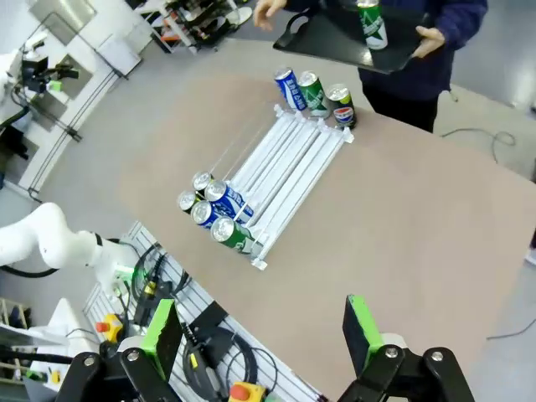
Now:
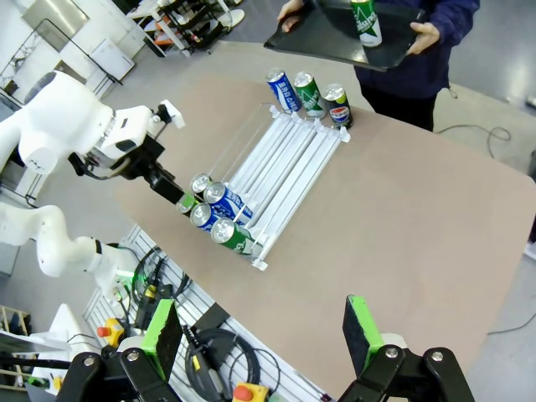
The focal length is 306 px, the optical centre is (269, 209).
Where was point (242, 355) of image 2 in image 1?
[240, 354]
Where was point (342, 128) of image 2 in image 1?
[346, 128]
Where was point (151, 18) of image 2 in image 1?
[158, 14]
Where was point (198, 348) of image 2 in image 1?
[196, 346]
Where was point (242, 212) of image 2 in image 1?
[243, 210]
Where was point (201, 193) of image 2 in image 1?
[202, 191]
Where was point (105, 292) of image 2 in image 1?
[105, 288]
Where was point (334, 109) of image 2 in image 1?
[338, 109]
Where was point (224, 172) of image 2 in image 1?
[225, 170]
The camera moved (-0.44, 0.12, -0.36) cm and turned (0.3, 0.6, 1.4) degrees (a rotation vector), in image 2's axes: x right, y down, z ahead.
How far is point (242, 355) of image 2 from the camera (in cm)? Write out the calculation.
In image 1: (240, 354)
Lens distortion: too large to triangulate
Estimated depth ≈ 75.4 cm
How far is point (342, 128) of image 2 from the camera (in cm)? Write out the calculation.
In image 1: (346, 128)
Lens distortion: small
Without the rotation = (346, 128) rotated by (-0.3, -0.6, -1.4) degrees = (341, 128)
Shift in x = 341 - 342 = -1 px, too small to triangulate
Estimated depth ≈ 69.1 cm
